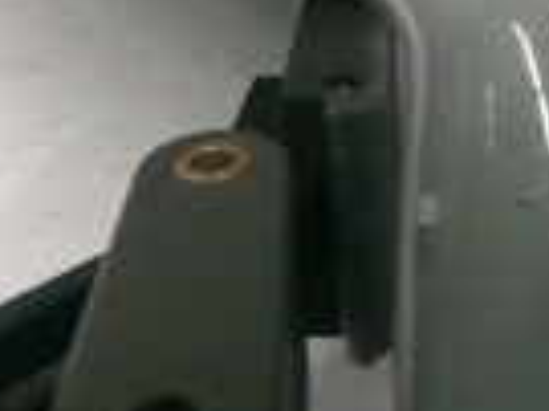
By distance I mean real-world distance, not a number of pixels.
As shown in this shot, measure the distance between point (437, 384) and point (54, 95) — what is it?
67 mm

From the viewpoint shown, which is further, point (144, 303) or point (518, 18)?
point (518, 18)

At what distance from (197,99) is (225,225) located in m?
0.06

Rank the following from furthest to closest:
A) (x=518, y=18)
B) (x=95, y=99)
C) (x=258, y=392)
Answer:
(x=95, y=99), (x=518, y=18), (x=258, y=392)

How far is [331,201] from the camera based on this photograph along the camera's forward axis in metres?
0.08

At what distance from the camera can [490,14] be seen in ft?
0.29

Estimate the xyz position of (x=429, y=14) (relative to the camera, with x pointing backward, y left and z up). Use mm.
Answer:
(-90, -16, 20)

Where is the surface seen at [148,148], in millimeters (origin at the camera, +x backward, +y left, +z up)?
(-120, 16, 8)

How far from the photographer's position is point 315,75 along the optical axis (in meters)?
0.08

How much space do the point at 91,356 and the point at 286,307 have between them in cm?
1.2

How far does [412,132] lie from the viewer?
3.25 inches

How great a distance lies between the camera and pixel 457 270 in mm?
81

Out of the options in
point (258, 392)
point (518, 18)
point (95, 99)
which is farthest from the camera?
point (95, 99)

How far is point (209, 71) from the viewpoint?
0.396 ft

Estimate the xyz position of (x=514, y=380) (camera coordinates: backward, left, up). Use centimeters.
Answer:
(-7.6, -2.1, -1.5)

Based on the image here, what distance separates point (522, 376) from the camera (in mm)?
76

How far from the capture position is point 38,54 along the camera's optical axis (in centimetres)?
12.3

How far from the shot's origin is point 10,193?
4.72 inches

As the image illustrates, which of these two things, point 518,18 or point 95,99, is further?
point 95,99

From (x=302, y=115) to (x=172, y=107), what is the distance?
0.05 meters

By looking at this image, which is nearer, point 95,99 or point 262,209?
point 262,209
